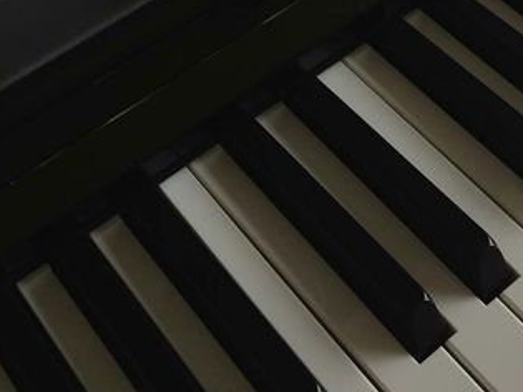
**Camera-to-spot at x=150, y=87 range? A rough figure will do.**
The depth is 44 cm.

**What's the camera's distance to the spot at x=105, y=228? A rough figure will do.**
Looks like 45 cm.

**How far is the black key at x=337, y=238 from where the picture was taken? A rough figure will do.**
Its depth is about 44 cm.

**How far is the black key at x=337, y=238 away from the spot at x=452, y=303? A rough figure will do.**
Best guess: 4 cm.

